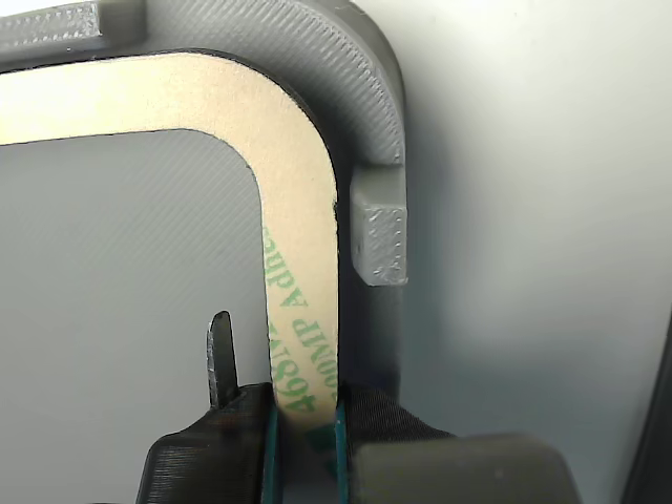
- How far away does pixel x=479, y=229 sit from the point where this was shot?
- 7.0 in
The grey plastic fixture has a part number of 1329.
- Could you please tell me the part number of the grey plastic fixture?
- The part number of the grey plastic fixture is 1329.
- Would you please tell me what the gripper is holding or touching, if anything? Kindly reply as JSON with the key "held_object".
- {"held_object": "tan paper-backed strip with green printing"}
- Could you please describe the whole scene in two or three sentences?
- A close-up view shows a curved strip with a tan paper backing and green printed lettering, lying in a grey plastic fixture with a rounded corner. Dark gripper fingers with teal edges reach in from the bottom, on either side of the strip. A pale, smooth surface is visible to the right.
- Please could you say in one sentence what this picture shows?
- The picture shows a robot gripper at a tan-backed adhesive strip that curves around the corner of a grey plastic fixture.
